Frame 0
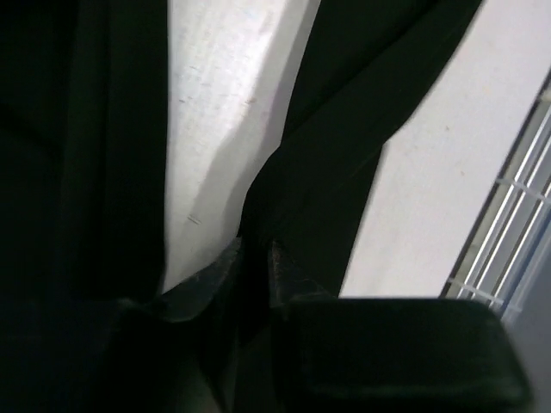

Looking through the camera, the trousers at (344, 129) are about 18.0 centimetres away.
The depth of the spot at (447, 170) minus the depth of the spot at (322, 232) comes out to 4.1 centimetres.
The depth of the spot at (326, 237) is 19.7 centimetres.
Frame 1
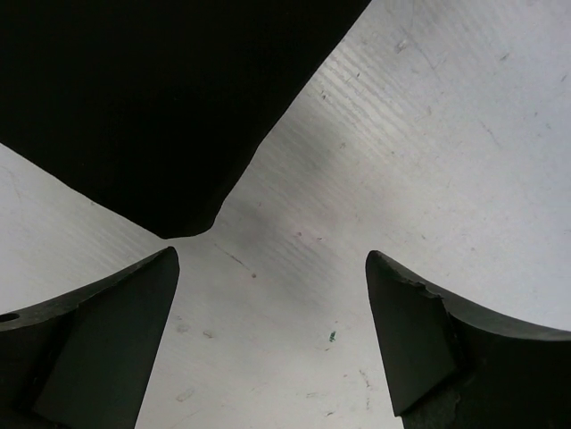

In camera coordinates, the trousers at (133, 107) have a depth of 15.5 centimetres.
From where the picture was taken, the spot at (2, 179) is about 16.8 centimetres away.
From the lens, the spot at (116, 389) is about 9.7 centimetres away.
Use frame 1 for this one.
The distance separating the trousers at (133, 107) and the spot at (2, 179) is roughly 7.7 centimetres.
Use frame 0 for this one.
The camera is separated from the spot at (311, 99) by 17.7 centimetres.
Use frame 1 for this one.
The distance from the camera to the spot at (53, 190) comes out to 17.1 centimetres.
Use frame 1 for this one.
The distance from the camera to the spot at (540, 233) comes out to 18.6 centimetres.
